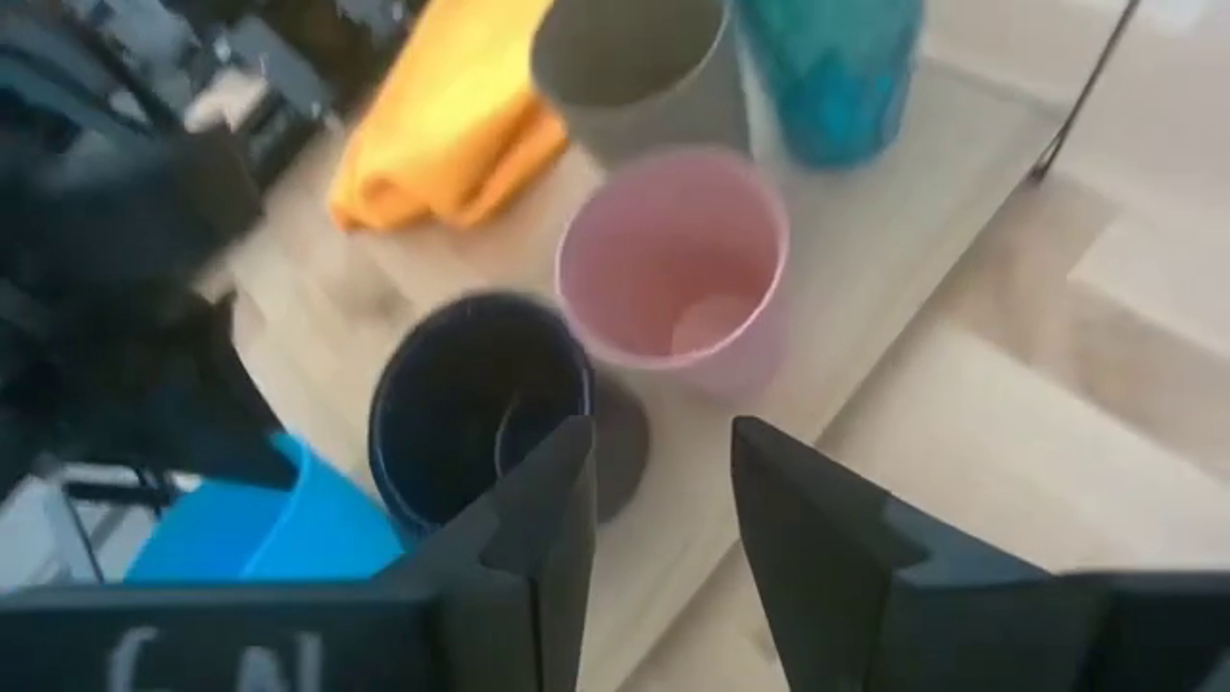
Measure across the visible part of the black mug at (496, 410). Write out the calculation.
Actual size ≈ 13.0 cm
Edges: (370, 421), (634, 398)
Apparent size = √((634 − 370)² + (421 − 398)²) = 265 px
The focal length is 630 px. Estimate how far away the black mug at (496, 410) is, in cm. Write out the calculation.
Distance from the camera = focal length × actual size / apparent size = 630 × 13.0 / 265 = 30.9 cm
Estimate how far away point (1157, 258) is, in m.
0.294
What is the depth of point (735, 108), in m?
0.243
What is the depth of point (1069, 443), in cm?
28.4
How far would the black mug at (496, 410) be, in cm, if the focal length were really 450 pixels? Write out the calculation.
Distance from the camera = focal length × actual size / apparent size = 450 × 13.0 / 265 = 22.1 cm
